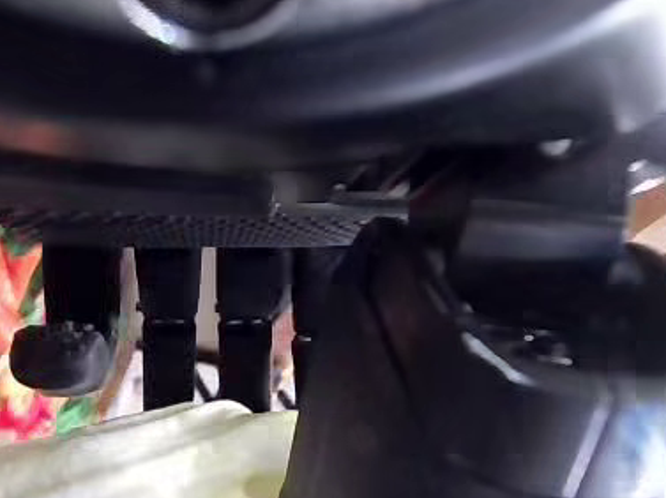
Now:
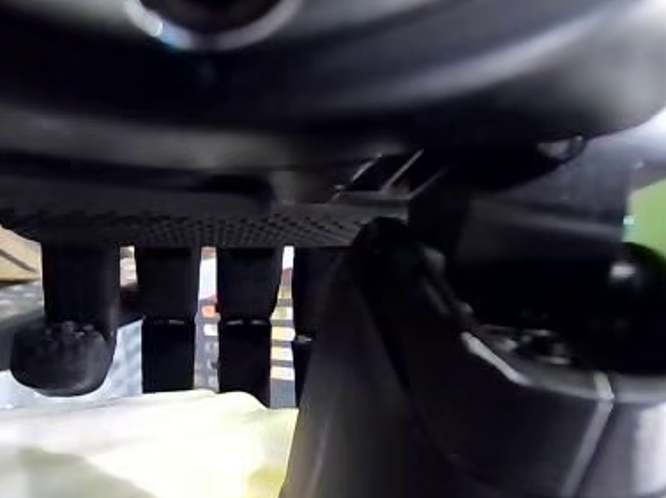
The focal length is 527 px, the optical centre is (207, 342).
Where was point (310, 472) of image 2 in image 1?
on the gripper
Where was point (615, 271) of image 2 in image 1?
on the gripper
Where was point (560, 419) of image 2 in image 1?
on the gripper
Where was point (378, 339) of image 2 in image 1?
on the gripper
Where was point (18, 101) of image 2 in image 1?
on the gripper
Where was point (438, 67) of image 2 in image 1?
on the gripper
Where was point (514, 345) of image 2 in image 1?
on the gripper
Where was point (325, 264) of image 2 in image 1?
on the gripper
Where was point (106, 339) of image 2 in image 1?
on the gripper
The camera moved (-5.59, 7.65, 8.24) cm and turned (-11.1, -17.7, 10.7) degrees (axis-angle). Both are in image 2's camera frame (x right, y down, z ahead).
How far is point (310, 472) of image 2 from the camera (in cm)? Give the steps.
Match in image 1: it moves with the camera, so can't triangulate
Depth by eye ~ 6.4 cm
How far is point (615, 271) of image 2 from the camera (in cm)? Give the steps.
Match in image 1: it moves with the camera, so can't triangulate
Depth by eye ~ 5.1 cm
